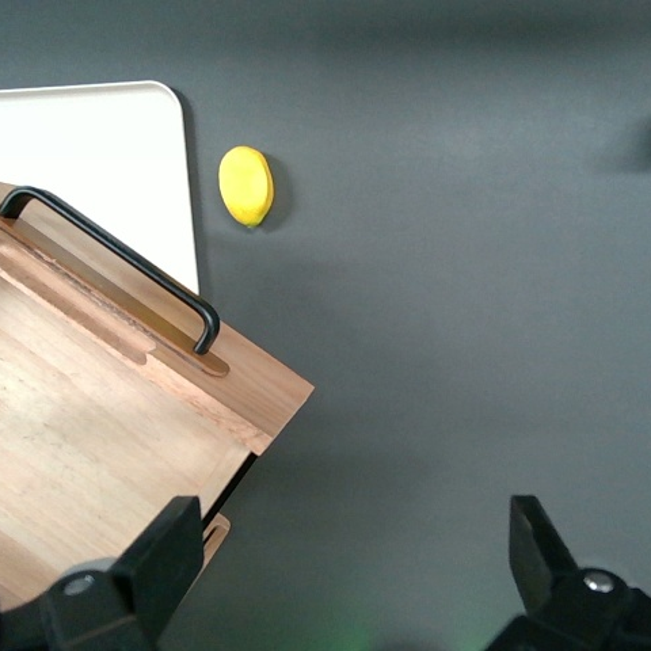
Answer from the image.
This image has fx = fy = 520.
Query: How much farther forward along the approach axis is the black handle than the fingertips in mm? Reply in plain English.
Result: Along the gripper's pointing direction, the black handle lies ahead of the fingertips by 186 mm.
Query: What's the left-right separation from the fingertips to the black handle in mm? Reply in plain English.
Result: To line the gripper up with the black handle, it needs to move 221 mm left.
